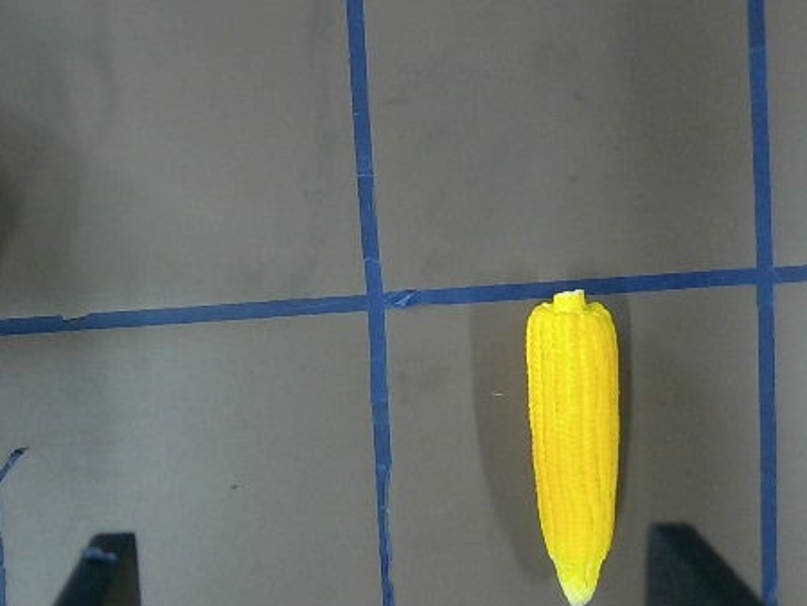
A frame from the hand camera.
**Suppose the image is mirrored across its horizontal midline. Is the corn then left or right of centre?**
right

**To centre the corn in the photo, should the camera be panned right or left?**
right

